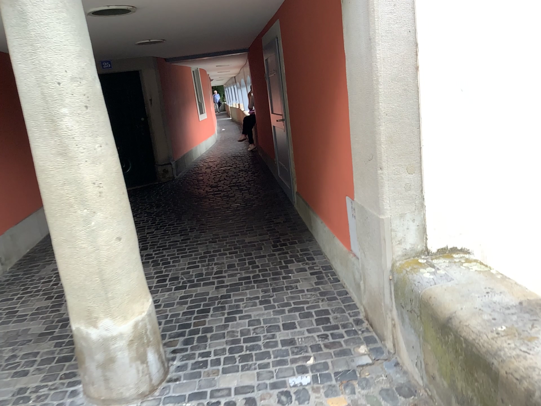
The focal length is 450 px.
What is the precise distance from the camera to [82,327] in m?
2.36

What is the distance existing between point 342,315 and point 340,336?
228 millimetres

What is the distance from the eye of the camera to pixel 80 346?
2459 mm

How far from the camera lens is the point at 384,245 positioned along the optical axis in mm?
2348

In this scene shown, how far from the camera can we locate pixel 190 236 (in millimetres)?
4656

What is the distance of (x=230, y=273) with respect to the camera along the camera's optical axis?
145 inches

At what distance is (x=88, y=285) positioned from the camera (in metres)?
2.22

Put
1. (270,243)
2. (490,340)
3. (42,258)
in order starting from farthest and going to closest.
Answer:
(42,258)
(270,243)
(490,340)

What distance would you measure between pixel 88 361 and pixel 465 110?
2.34m

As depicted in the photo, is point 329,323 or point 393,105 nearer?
point 393,105

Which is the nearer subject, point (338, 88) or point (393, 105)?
point (393, 105)

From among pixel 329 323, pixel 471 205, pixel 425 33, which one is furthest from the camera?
pixel 329 323

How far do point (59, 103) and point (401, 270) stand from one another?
5.85ft

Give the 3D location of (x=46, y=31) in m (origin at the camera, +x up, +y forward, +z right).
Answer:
(0.74, 1.96, -0.95)

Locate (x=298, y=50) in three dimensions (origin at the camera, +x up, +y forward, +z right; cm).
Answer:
(135, 398, 28)

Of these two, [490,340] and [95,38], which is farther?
[95,38]

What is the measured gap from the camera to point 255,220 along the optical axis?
496 centimetres

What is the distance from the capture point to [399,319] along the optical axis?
2266 millimetres

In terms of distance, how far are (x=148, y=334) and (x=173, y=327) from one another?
550mm

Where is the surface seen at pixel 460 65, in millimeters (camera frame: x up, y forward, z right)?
(650, 2129, 920)

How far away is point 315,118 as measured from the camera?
367cm

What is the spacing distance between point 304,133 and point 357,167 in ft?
5.99

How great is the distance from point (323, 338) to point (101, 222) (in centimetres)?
142
